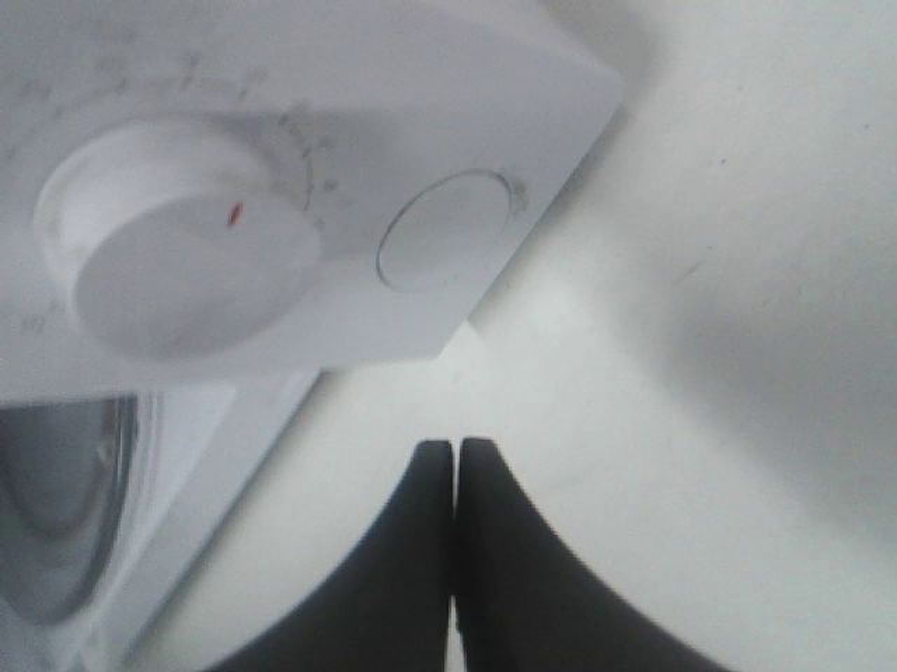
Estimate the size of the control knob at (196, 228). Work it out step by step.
Actual size ≈ 3.3 cm
Opposite edges: (60, 285), (288, 190)
Size in the image = sqrt((288 - 60)^2 + (285 - 190)^2) = 247 px
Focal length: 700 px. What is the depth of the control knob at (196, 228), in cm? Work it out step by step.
Distance from the camera = focal length * actual size / size in the image = 700 * 3.3 / 247 = 9.4 cm
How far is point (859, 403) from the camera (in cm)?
14.1
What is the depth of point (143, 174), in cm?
9.2
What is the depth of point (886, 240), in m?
0.14
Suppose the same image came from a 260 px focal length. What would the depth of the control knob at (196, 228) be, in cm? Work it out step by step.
Distance from the camera = focal length * actual size / size in the image = 260 * 3.3 / 247 = 3.5 cm
